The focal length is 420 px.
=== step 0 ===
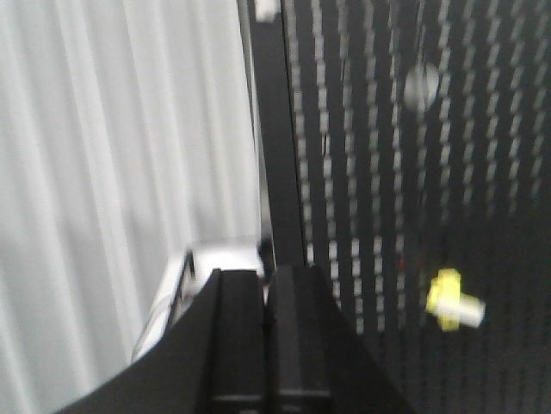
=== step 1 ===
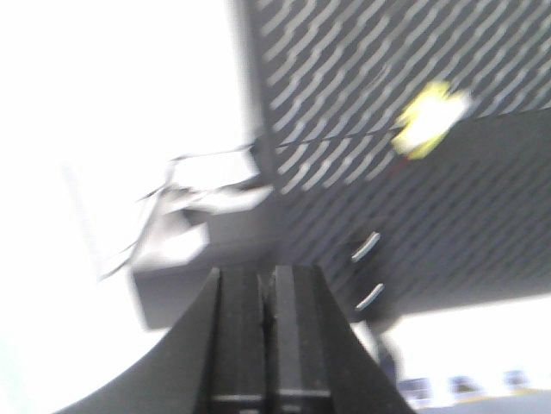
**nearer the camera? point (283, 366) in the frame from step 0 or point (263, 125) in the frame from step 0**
Point (283, 366) in the frame from step 0

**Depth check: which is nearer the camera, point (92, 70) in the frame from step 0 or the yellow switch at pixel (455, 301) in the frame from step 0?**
The yellow switch at pixel (455, 301) in the frame from step 0

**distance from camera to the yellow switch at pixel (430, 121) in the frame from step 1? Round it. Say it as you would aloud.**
Thirty-one centimetres

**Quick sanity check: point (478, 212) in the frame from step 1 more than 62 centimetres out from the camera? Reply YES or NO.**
NO

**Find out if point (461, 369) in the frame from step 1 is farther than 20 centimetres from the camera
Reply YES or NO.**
YES

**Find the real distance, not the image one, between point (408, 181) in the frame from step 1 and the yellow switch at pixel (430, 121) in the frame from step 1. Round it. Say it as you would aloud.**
Five centimetres

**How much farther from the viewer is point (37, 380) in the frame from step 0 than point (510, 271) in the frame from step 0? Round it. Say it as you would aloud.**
Eighty centimetres

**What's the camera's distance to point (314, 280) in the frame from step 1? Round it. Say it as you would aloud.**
Ten centimetres

